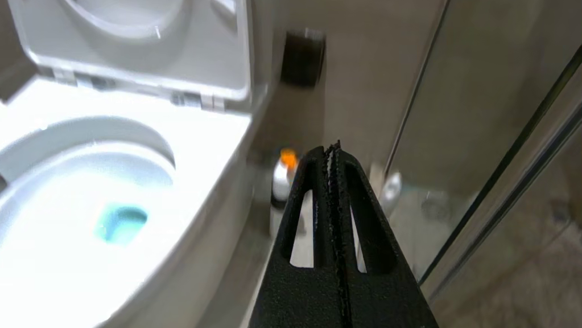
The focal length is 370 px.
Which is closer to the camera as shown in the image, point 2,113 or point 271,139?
point 2,113

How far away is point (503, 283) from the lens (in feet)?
2.973

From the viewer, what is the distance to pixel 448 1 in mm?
721

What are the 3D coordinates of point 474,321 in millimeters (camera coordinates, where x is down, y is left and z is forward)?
(365, -425, 831)

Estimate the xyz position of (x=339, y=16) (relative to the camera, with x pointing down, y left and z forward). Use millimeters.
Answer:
(-321, -106, 807)

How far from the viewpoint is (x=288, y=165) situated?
77.2 cm

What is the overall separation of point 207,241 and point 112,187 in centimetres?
24.7

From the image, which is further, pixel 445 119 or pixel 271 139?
pixel 271 139

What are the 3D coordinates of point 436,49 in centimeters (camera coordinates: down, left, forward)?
(-24.4, -30.8, 78.6)

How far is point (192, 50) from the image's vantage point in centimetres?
56.6

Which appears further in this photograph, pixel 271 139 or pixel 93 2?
pixel 271 139

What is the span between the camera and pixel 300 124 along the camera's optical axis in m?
1.027

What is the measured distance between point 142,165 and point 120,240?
0.148m

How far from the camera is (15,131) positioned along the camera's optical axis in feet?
1.904

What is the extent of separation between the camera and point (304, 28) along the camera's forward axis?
0.843m

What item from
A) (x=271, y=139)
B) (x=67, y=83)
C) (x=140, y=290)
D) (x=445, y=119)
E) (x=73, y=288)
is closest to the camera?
(x=140, y=290)

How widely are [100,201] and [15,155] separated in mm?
156

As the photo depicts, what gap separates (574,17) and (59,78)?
0.958 meters

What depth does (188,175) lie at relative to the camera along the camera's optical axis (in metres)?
0.538

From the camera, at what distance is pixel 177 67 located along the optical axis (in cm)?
59.0

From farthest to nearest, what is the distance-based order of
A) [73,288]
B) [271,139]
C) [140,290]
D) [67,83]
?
[271,139] → [67,83] → [73,288] → [140,290]

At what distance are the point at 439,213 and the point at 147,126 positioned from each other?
0.791 m

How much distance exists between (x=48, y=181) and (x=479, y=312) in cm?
94.8
